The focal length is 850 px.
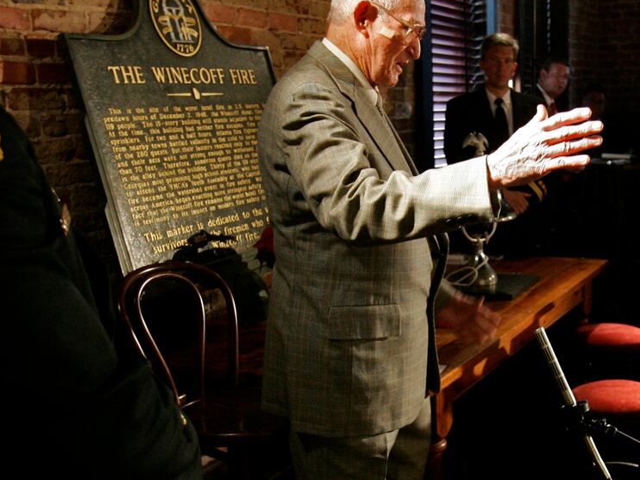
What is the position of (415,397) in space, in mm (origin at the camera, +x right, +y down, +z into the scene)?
(221, 368, 1955)

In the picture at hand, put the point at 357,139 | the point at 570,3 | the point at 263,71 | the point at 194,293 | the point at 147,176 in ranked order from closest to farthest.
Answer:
the point at 357,139 < the point at 194,293 < the point at 147,176 < the point at 263,71 < the point at 570,3

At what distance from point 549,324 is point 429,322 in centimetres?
127

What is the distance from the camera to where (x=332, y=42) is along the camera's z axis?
200 cm

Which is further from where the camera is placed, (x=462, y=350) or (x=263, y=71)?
(x=263, y=71)

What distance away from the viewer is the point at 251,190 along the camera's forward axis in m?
3.32

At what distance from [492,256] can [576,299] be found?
0.53m

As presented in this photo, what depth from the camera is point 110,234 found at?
2776 millimetres

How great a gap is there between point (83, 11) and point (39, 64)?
0.27 metres

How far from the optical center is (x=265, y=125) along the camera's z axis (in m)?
1.89

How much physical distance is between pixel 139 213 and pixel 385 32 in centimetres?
123

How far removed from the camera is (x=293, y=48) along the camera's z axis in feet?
12.7

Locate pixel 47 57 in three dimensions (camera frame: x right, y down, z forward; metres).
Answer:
(-0.79, -0.54, 2.75)

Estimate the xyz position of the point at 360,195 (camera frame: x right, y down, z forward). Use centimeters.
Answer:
(8, -8, 162)

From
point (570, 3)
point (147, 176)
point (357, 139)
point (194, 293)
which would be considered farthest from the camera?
point (570, 3)

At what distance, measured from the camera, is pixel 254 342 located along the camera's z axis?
2.80m

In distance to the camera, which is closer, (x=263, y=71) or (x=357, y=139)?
(x=357, y=139)

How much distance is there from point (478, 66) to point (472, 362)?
396cm

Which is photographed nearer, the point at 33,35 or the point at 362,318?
the point at 362,318

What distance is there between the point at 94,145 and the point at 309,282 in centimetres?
117

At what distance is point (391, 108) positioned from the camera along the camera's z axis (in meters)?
4.75

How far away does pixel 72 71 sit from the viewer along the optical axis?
2760 mm

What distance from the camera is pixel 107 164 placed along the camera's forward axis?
9.14 feet
